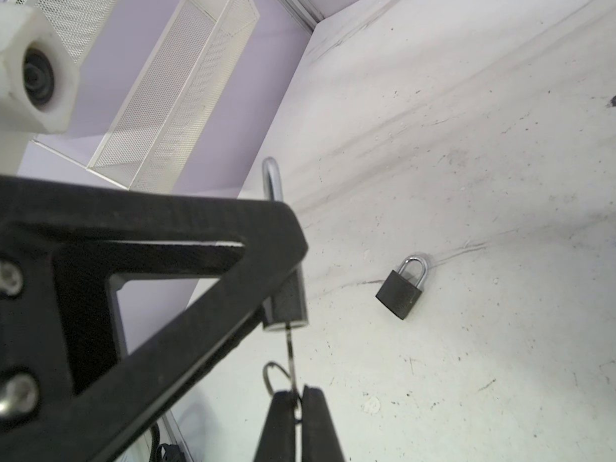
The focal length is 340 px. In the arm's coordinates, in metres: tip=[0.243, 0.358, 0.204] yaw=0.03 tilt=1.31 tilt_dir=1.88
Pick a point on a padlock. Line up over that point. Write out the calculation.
Padlock: at (398, 293)
Spot straight below the gripper: (291, 406)
Error right in the picture ≈ -0.047 m (measured in the arm's xy plane; from this camera angle, the point appears right of the landing spot)
Error up in the picture ≈ 0.117 m
Picture right, in the arm's axes = (cos(yaw), sin(yaw)) = (cos(0.03), sin(0.03)) = (1.000, 0.030)
Picture up, in the arm's axes = (-sin(yaw), cos(yaw)) = (-0.030, 1.000)
Move = error right × picture right + error up × picture up = -0.047 × (1.000, 0.030) + 0.117 × (-0.030, 1.000) = (-0.051, 0.116) m
Target = tip + move = (0.243, 0.358) + (-0.051, 0.116) = (0.192, 0.474) m
Distance to move = √((-0.051)² + 0.116²) = 0.127 m
Already lined up (within 0.02 m)? 0.127 ≥ 0.02, so no
